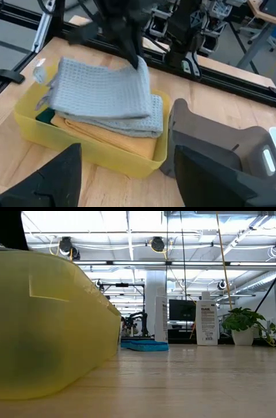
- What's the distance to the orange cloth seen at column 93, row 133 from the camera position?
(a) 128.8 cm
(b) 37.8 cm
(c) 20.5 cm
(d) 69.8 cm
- (b)
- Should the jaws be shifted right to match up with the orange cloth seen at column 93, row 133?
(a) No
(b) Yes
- (a)
